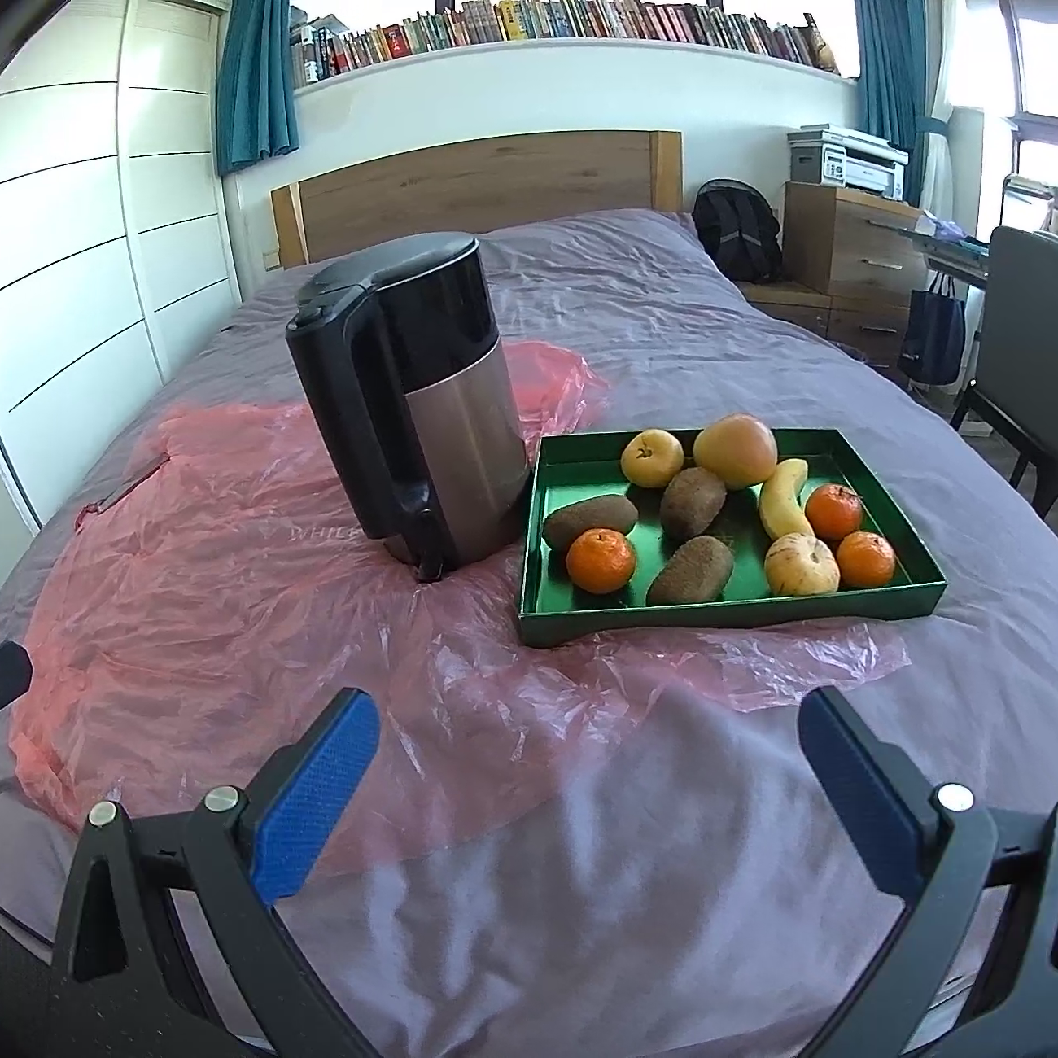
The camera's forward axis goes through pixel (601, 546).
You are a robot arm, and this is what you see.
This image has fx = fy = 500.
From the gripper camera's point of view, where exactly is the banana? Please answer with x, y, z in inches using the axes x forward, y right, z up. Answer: 14.2, 5.9, 1.4
